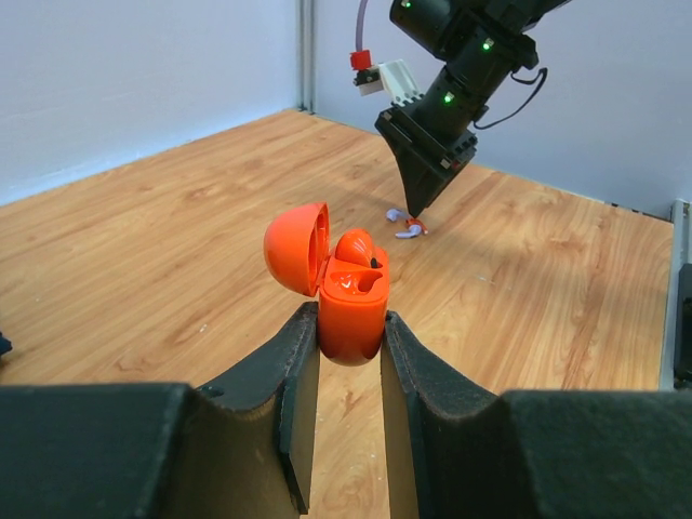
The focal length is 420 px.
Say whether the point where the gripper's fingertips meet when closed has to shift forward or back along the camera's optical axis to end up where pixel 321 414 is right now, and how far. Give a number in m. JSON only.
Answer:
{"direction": "forward", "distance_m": 0.165}

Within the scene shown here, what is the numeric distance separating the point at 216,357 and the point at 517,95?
0.64 metres

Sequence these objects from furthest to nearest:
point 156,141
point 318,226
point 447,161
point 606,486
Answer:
point 156,141
point 447,161
point 318,226
point 606,486

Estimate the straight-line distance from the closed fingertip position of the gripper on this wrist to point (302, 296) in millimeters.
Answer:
274

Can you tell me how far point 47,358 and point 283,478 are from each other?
35.4 cm

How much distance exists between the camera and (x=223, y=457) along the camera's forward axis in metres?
0.05

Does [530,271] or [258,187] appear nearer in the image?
[530,271]

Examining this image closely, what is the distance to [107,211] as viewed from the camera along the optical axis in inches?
20.52

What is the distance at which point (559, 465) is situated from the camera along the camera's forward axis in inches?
1.17

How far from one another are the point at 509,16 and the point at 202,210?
39.8cm

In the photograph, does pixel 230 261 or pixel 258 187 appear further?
pixel 258 187

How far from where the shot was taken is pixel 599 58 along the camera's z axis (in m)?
0.62

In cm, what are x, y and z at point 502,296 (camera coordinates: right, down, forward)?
(15.5, 3.5, 43.6)

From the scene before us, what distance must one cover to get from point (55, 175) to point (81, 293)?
11.01 inches

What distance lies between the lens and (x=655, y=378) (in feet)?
1.19

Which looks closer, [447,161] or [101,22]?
[447,161]

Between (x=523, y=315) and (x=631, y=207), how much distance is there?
428 mm

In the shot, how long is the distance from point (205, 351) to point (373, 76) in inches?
13.10

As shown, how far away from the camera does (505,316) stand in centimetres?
41.3

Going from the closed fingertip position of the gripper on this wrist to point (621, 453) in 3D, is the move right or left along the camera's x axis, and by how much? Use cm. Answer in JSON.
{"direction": "right", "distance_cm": 2.0}

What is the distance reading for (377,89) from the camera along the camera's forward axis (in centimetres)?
46.9

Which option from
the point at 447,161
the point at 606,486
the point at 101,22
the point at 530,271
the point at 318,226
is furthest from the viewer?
the point at 101,22

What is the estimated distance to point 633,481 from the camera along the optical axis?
2.9 centimetres

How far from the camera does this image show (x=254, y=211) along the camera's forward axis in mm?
542

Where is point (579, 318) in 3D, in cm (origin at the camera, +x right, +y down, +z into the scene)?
(22.5, 5.5, 41.7)

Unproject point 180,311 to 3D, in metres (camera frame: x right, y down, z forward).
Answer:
(-0.160, 0.045, 0.390)

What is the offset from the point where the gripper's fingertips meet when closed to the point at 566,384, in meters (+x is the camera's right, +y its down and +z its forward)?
(0.180, 0.083, 0.203)
